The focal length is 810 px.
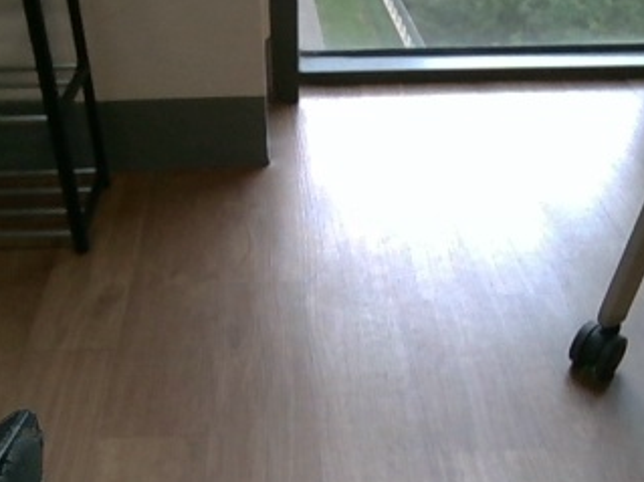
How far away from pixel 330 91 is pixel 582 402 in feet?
3.083

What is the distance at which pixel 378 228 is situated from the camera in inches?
44.23

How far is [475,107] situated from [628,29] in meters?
0.446

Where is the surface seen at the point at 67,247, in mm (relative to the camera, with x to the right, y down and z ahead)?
(-345, 8, 1085)

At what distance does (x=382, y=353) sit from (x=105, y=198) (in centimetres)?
54.5

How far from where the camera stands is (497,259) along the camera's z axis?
1.052m

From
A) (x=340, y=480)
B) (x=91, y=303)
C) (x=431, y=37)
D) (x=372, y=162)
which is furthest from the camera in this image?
(x=431, y=37)

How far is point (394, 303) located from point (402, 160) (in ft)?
1.336

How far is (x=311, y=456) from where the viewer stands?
0.753 meters

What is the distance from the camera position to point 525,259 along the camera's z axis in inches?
41.40

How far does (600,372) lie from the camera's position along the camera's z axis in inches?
33.03

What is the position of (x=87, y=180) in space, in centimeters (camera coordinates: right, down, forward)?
(-36.5, -9.4, 125.1)

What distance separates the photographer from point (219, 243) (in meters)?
1.093

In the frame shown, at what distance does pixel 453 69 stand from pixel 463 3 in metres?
0.170

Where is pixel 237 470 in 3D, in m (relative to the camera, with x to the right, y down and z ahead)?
(-0.078, 0.213, 0.738)

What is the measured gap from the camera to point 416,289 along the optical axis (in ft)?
3.252

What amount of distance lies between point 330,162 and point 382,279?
35.3cm

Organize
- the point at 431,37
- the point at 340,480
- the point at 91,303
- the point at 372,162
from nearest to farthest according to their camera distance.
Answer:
the point at 340,480 < the point at 91,303 < the point at 372,162 < the point at 431,37

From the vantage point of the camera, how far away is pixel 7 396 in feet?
2.701

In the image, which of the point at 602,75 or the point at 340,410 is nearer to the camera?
the point at 340,410

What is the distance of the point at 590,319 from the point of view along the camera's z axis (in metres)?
0.937

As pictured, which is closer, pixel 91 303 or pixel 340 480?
pixel 340 480

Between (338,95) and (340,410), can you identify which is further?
(338,95)
